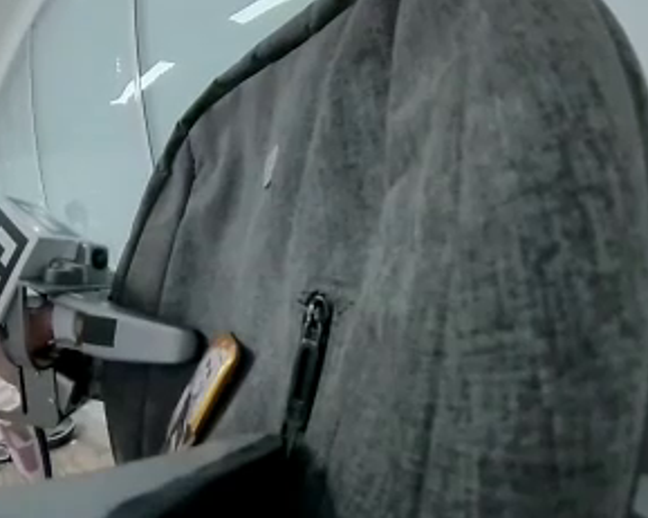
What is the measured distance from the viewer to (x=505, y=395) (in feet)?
0.21

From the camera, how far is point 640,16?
12.86 inches

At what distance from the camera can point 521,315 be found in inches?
2.56

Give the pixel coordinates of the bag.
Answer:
(492, 265)

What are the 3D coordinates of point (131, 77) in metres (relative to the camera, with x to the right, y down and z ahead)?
(-0.612, -0.560, 0.948)

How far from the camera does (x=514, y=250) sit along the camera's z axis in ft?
0.23

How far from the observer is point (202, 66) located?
793 millimetres

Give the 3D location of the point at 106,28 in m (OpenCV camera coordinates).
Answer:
(-0.779, -0.795, 0.985)

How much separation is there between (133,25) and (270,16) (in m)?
0.57

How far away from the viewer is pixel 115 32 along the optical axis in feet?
3.15

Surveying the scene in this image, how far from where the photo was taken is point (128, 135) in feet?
3.30

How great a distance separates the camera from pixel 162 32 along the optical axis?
84.4cm
